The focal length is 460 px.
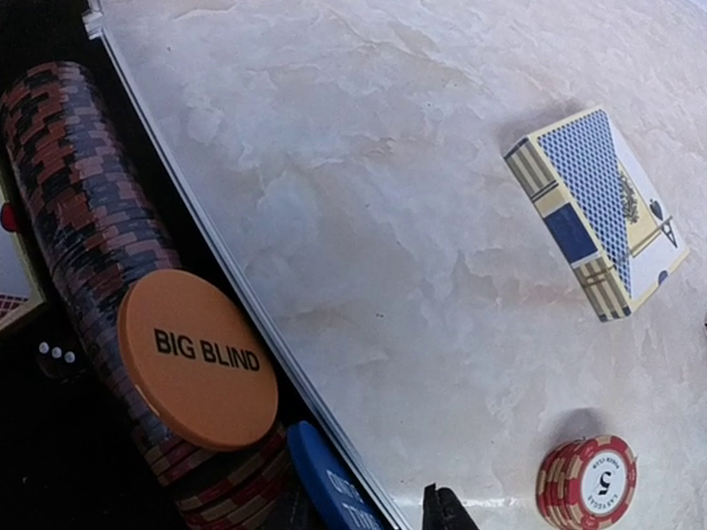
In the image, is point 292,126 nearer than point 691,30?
Yes

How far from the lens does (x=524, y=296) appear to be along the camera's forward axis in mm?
185

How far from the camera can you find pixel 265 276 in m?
0.163

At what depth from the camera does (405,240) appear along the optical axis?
7.07 inches

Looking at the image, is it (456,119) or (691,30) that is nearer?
(456,119)

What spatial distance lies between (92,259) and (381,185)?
11.4cm

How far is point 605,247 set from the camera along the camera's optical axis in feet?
0.584

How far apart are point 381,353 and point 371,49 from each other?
14.0 centimetres

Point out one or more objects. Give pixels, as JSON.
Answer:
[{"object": "smooth blue disc", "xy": [341, 509]}]

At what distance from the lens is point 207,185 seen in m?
0.168

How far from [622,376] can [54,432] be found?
232 millimetres

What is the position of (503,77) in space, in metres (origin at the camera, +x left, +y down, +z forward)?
(-0.077, -0.098, 0.219)

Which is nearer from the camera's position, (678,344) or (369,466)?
(369,466)

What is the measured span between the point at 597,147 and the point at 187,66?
190 millimetres

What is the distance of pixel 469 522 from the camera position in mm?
74

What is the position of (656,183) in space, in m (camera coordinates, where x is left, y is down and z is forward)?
(-0.177, -0.049, 0.228)

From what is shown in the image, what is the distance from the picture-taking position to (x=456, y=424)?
0.163 meters

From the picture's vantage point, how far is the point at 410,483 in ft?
0.503
